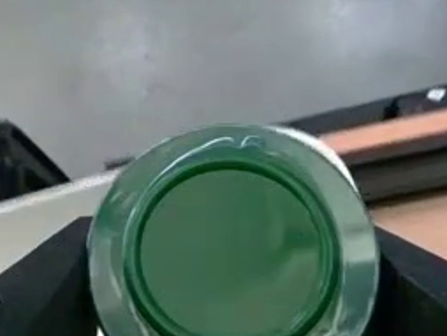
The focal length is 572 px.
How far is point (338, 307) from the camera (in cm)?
8.2
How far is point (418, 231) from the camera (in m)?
0.228
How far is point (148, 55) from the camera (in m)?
1.389
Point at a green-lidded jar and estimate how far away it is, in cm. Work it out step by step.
Location: (229, 264)
Edges: (90, 276), (379, 276)
Apparent span = 379 - 90 = 289 px
True span ≈ 4.3 cm
Distance from the camera = focal length · true span / apparent span = 572 · 4.3 / 289 = 8.5 cm
